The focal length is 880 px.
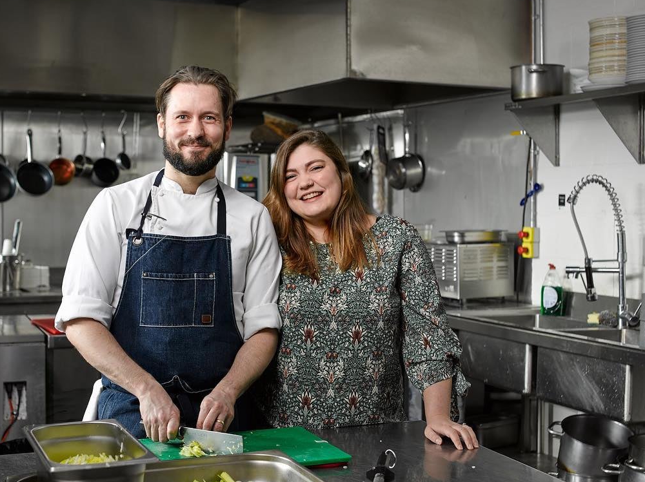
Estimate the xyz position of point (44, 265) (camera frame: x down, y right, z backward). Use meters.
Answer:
(0.17, -1.96, -6.10)

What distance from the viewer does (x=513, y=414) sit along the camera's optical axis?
4.56 meters

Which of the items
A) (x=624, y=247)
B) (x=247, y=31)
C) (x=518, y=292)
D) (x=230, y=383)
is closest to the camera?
(x=230, y=383)

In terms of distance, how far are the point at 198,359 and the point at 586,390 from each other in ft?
6.08

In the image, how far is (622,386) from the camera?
131 inches

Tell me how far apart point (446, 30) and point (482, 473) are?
3.39 metres

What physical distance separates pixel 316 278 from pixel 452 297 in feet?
7.91

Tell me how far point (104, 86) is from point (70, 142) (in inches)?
29.5

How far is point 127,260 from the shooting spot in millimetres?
2277

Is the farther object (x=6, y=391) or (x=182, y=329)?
(x=6, y=391)

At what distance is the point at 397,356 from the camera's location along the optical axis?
2.45 metres

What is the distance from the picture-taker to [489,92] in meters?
4.97

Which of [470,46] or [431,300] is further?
[470,46]

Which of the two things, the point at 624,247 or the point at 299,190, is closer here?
the point at 299,190

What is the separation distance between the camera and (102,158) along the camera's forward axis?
6.17m

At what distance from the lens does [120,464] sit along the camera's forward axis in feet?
4.51

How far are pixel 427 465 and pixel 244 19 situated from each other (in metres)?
4.53

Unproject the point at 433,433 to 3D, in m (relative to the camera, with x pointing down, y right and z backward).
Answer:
(0.46, 0.26, -2.12)

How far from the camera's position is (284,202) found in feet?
8.13

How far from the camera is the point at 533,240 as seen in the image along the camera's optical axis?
4662 millimetres

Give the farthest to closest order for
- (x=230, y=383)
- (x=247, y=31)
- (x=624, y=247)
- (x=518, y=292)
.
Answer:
(x=247, y=31), (x=518, y=292), (x=624, y=247), (x=230, y=383)

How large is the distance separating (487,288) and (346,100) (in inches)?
65.3

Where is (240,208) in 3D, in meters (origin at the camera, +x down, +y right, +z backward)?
(-0.09, -0.23, -2.39)
